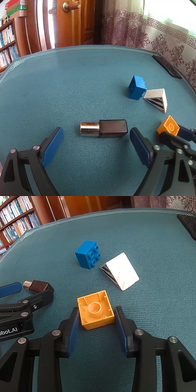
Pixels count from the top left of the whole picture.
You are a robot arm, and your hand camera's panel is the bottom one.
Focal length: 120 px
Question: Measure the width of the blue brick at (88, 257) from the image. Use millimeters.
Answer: 34 mm.

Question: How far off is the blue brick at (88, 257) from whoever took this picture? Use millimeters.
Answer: 164 mm.

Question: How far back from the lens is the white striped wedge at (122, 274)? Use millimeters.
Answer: 141 mm.

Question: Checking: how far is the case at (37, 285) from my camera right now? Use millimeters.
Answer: 157 mm.

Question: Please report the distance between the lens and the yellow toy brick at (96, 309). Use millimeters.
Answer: 118 mm.

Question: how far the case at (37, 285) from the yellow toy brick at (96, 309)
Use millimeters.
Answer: 98 mm.

